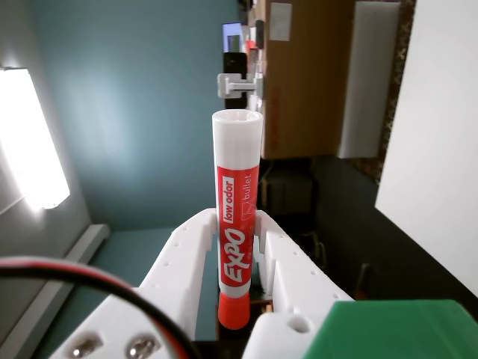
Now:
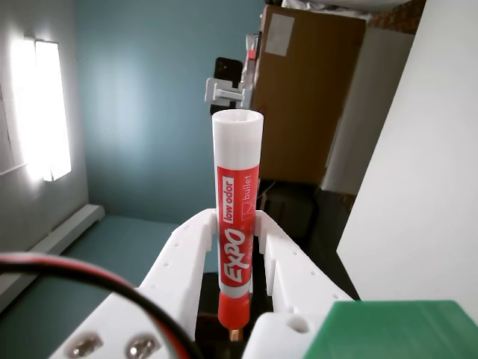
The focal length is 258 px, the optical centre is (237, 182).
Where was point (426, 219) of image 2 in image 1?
[460, 153]
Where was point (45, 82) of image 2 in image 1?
[25, 111]
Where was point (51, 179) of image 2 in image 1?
[53, 206]
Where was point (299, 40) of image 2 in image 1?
[299, 23]
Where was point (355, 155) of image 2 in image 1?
[365, 120]
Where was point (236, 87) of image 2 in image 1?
[245, 78]
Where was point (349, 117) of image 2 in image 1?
[354, 86]
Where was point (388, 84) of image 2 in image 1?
[384, 49]
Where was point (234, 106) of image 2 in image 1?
[245, 97]
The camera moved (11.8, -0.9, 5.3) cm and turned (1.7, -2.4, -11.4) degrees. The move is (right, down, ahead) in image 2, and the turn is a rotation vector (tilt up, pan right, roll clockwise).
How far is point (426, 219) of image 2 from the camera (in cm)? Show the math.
In image 1: (460, 153)
Lens distortion: small
With the camera's turn undone = (460, 153) rotated by (-1.7, 2.4, 11.4) degrees = (480, 207)
Shift in x = 480 - 426 = 54 px
Pixels from centre = 480 - 237 = 243 px
Depth = (focal length * move right - pixels from centre * move ahead) / shift = (258 * 11.8 - 243 * 5.3) / 54 = (3044.4 - 1287.9) / 54 = 1756.5 / 54 = 32.5 cm
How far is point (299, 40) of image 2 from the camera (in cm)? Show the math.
In image 1: (299, 23)
Lens distortion: small
With the camera's turn undone = (299, 23) rotated by (-1.7, 2.4, 11.4) degrees = (339, 48)
Shift in x = 339 - 299 = 40 px
Pixels from centre = 339 - 237 = 102 px
Depth = (focal length * move right - pixels from centre * move ahead) / shift = (258 * 11.8 - 102 * 5.3) / 40 = (3044.4 - 540.6) / 40 = 2503.8 / 40 = 62.6 cm
